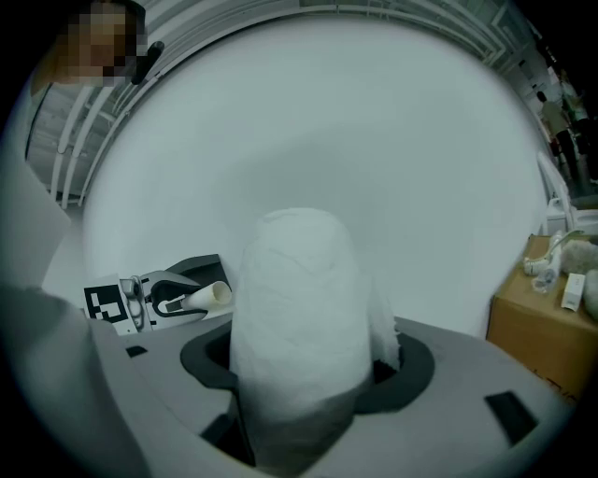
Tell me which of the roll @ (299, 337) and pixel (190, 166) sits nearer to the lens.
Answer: The roll @ (299, 337) is nearer.
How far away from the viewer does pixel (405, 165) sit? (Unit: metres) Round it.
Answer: It's about 0.27 m away.
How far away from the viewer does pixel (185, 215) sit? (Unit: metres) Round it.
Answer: 0.31 m from the camera.
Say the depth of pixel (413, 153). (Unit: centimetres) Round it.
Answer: About 27 cm from the camera.
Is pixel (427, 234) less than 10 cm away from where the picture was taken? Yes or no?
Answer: No.
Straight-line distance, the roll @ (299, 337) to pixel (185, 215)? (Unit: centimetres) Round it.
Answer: It's about 42 cm.
